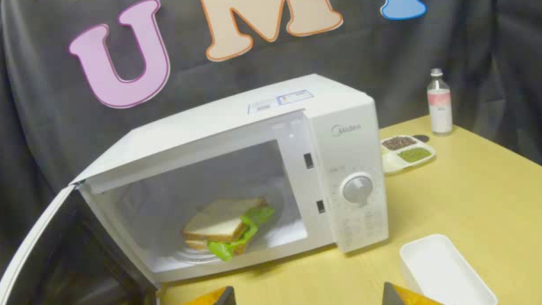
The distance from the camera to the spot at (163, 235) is 51.0 cm.
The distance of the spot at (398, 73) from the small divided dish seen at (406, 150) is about 28.2 cm.
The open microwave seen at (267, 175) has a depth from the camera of 66.0 cm.
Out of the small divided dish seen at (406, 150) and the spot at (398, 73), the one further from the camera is the spot at (398, 73).
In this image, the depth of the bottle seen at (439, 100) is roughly 61.2 cm.
